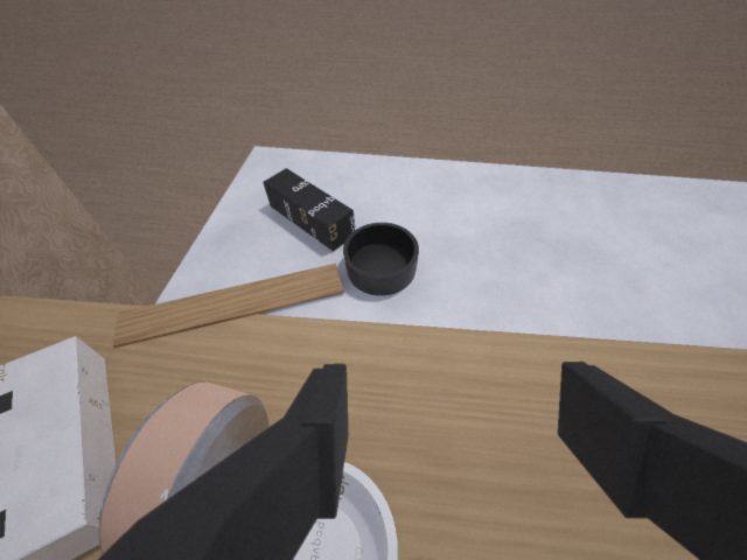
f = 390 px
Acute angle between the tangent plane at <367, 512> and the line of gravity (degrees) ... 36
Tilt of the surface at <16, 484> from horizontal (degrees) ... 0
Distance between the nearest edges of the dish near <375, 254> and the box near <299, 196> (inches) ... 0.5
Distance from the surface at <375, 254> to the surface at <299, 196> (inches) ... 3.4
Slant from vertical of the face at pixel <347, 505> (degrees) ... 47
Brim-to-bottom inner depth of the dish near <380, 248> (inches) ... 0.8
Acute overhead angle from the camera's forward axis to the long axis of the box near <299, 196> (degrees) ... 44
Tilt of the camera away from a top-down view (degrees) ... 38
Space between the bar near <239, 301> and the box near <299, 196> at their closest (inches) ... 0.7
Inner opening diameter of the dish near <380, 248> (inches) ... 2.1
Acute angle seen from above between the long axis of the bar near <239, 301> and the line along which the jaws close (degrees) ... 15
